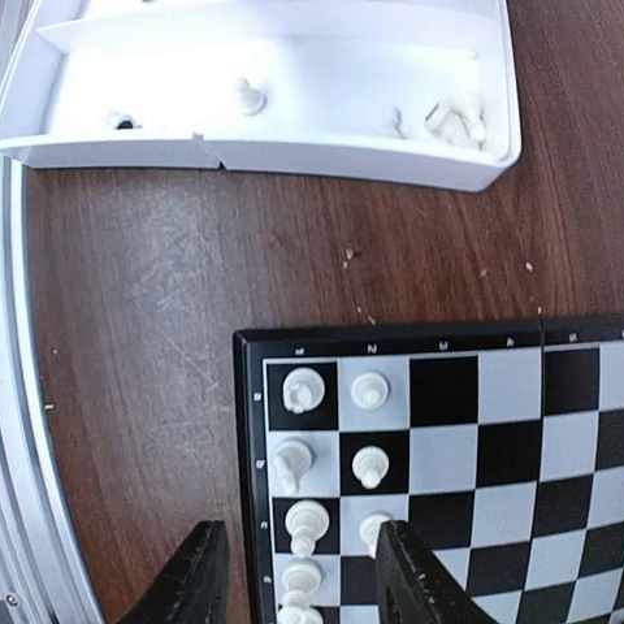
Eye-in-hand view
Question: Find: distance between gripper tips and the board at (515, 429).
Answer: 0.132 m

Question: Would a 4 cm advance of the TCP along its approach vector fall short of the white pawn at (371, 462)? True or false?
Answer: True

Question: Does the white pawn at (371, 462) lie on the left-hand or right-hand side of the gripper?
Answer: Right

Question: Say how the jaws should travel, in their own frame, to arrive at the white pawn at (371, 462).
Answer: Right: 0.031 m, down: 0.047 m, forward: 0.078 m

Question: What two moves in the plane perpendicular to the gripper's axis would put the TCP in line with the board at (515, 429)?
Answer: Right: 0.099 m, down: 0.035 m

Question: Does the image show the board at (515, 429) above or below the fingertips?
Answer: Above

